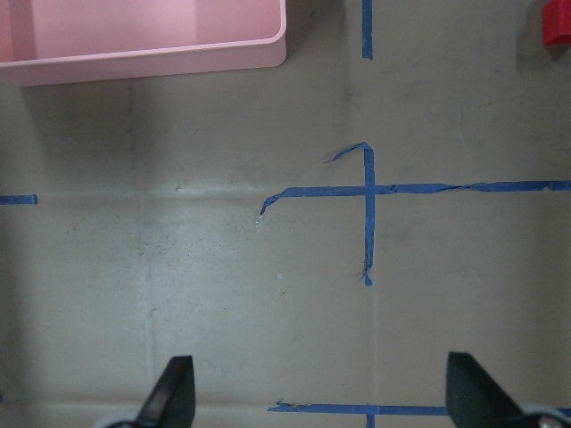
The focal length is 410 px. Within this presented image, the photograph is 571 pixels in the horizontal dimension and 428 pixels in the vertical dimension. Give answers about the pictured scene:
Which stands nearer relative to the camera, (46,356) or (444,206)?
(444,206)

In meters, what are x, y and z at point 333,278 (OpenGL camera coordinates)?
(0.049, -0.070, -0.448)

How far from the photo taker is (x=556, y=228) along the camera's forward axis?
42.2cm

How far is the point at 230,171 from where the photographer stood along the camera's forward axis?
448 mm

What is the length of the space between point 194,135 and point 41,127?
0.579ft

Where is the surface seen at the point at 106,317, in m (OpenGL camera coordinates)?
(-0.207, -0.119, -0.476)

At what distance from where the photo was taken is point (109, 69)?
400mm

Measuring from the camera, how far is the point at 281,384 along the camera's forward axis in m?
0.464

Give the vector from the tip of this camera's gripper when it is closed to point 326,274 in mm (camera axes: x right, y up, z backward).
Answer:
(30, -7, -288)

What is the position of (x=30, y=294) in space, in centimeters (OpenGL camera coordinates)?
(-29.9, -9.4, -48.2)

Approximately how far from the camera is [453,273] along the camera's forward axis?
436 millimetres

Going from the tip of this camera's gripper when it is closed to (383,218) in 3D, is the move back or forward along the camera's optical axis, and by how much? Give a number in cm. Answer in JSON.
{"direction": "forward", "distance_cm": 27.7}

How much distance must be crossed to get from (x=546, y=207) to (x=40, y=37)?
0.566 m

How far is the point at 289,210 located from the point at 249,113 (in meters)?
0.112

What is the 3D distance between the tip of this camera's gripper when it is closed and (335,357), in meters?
0.314

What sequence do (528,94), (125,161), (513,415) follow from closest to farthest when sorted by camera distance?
1. (513,415)
2. (528,94)
3. (125,161)

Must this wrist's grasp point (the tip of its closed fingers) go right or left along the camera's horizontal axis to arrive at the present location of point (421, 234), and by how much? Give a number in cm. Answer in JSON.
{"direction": "right", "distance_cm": 12.9}

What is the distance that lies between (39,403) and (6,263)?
17.3 centimetres

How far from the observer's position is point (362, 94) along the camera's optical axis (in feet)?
1.404

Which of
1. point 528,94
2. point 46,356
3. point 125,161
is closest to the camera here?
point 528,94

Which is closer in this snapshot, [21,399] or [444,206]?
[444,206]

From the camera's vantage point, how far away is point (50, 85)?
0.458 meters

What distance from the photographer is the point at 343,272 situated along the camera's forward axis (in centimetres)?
44.6

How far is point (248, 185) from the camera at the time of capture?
1.467 feet

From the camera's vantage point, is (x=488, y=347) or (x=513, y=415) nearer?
(x=513, y=415)

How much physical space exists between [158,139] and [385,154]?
244mm

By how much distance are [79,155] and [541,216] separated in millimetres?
496
